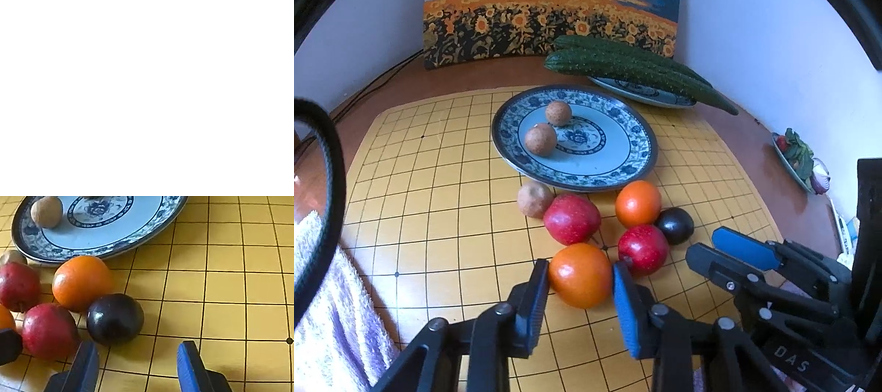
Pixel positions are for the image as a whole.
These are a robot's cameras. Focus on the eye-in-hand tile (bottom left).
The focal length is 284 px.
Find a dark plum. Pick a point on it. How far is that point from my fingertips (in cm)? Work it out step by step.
Where the fingertips would meet: at (142, 354), depth ≈ 12.9 cm
Dark plum: at (115, 318), depth ≈ 13.4 cm
Ahead = object depth − fingertip depth = 13.4 − 12.9 = 0.5 cm
Right of the fingertips ≈ -1.3 cm
Down from the fingertips ≈ -1.7 cm
Distance = √(ahead² + right² + down²) = √(0.5² + (-1.3)² + (-1.7)²) = 2.2 cm
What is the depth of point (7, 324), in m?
0.148
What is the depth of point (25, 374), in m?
0.148
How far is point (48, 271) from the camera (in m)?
0.197
